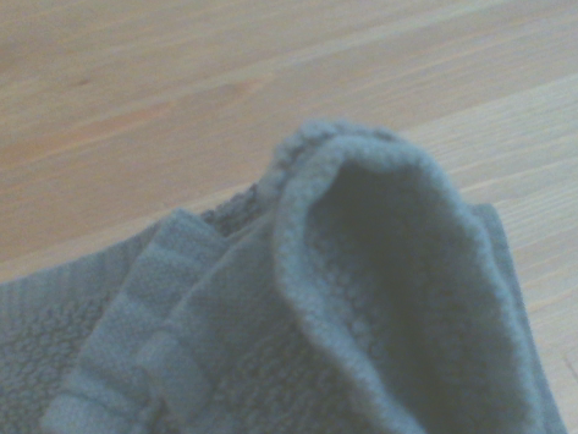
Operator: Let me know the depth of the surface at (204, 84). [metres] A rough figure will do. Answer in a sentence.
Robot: From where the picture was taken, the surface at (204, 84) is about 0.32 m away.
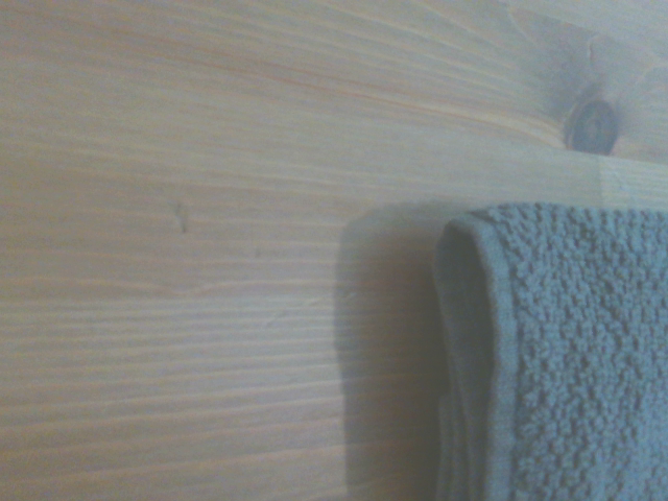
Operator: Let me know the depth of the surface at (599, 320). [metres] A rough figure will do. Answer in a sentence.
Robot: From where the picture was taken, the surface at (599, 320) is about 0.16 m away.
